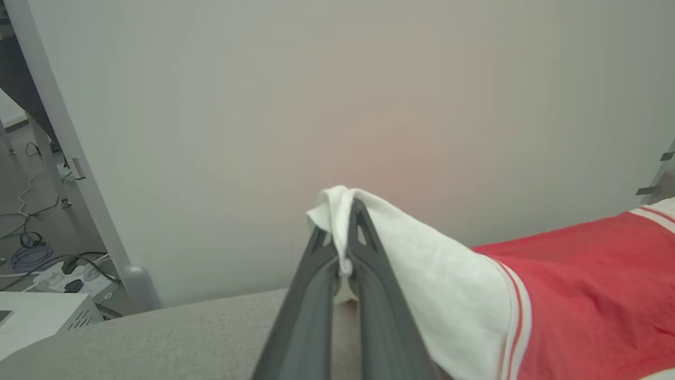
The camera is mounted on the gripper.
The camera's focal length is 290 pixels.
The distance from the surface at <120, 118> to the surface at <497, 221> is 721 millimeters.
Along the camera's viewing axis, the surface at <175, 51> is 371 millimeters out.
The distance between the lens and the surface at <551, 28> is 454 millimeters.
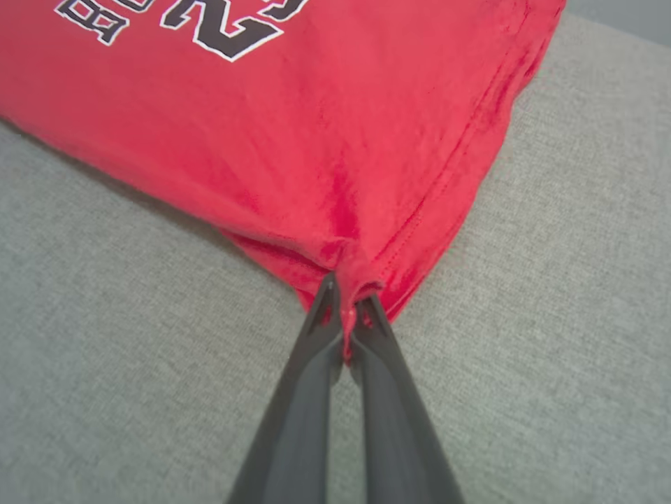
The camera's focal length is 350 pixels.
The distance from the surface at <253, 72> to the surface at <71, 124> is 97 millimeters.
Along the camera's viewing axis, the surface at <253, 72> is 183 millimeters out.
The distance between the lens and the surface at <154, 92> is 179 millimeters.
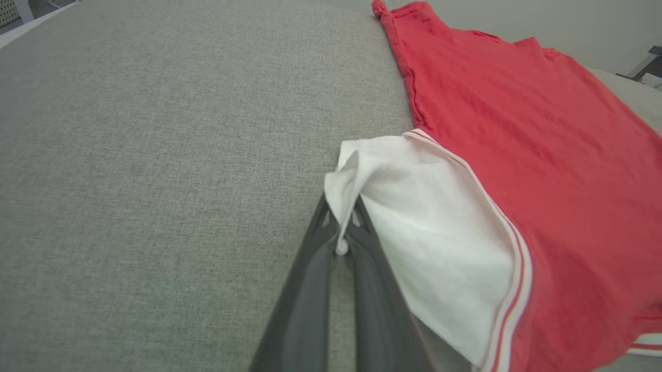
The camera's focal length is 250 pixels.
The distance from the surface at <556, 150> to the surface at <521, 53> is 211 millimeters.
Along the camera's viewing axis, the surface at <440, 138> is 198 millimeters out.
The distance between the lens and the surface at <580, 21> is 580 millimeters.
